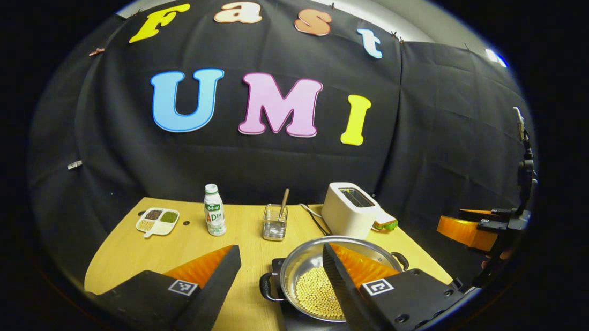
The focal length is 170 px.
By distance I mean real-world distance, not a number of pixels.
how far is it the spot at pixel [361, 249] to the spot at pixel [243, 104]
Answer: 71.9 centimetres.
Of the spot at pixel [226, 52] and the spot at pixel [385, 275], is the latter farther from the camera?
Answer: Nope.
Less than 30 centimetres from the camera: is that where the spot at pixel [269, 170] is?
Answer: Nope.
The spot at pixel [361, 249] vs the spot at pixel [243, 104]: is the first one farther from the camera?
Answer: Nope.
How far is the spot at pixel [266, 262] from where the picture was taken?
Answer: 40.9 centimetres.
If you stretched a string from the spot at pixel [269, 170] straight to the spot at pixel [364, 68], how long would it be?
Answer: 82.0 centimetres.
If you measured straight from the spot at pixel [266, 262] to the spot at pixel [385, 275] with a ruler, what would you get?
Answer: 42.7 centimetres.
does the spot at pixel [364, 68] exceed 33 centimetres in distance from the camera
Answer: Yep.
